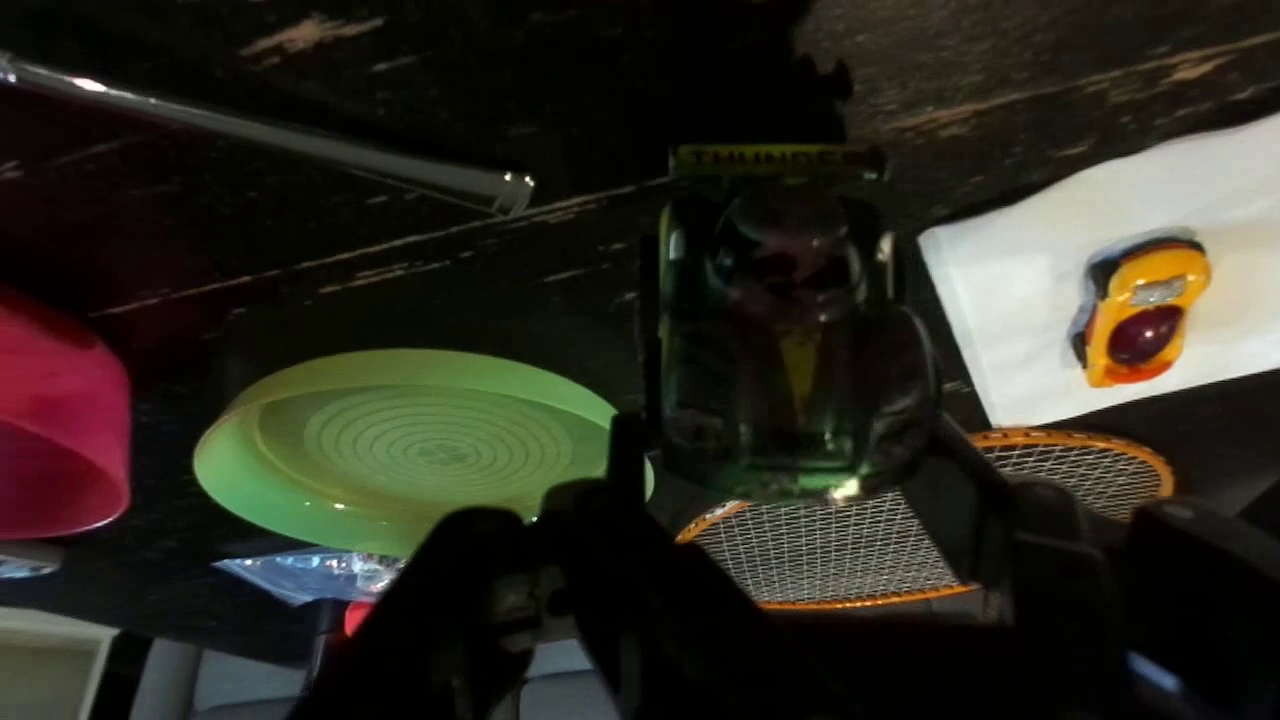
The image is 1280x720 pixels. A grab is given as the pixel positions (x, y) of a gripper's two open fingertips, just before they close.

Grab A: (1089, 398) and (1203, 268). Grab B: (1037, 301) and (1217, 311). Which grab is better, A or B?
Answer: B

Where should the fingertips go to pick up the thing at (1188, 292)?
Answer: [[1048, 321], [1214, 287]]

